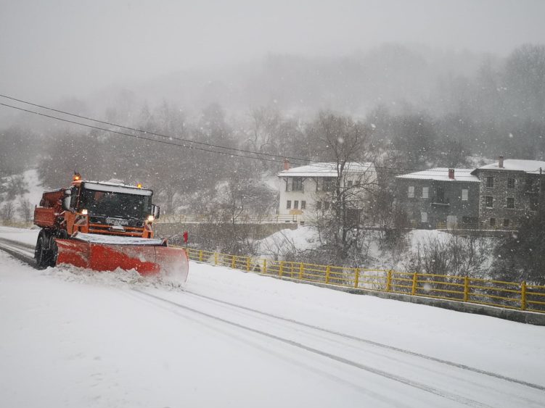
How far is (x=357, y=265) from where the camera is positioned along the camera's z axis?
104ft

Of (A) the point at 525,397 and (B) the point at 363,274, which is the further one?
(B) the point at 363,274

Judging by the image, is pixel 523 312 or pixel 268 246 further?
pixel 268 246

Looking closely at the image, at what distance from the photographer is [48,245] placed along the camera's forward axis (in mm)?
13447

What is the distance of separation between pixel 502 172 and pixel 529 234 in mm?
19770

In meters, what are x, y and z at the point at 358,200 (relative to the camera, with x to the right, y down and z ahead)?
(7.46, -0.32, 30.80)

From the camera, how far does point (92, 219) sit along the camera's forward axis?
1156 cm

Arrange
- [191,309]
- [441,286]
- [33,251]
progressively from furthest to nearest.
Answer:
[441,286], [33,251], [191,309]

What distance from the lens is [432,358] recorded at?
6.64m

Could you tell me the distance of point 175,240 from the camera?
130 ft

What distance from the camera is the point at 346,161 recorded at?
30.6 meters

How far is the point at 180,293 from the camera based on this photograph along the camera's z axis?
34.9 ft

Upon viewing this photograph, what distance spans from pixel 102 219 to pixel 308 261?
22142mm

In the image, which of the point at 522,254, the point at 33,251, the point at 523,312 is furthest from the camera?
the point at 522,254

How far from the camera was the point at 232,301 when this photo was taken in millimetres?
10542

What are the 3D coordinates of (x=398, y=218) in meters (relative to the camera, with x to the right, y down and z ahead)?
(13.08, 1.50, 36.86)

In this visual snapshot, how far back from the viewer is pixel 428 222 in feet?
169

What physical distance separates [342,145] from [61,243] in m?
24.6

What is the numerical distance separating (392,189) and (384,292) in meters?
40.4

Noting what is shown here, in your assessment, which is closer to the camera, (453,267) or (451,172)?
(453,267)

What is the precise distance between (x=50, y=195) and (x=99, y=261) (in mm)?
7070

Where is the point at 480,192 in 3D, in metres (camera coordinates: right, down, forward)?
(28.59, -1.61, 48.74)

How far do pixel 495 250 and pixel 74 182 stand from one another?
34.6m
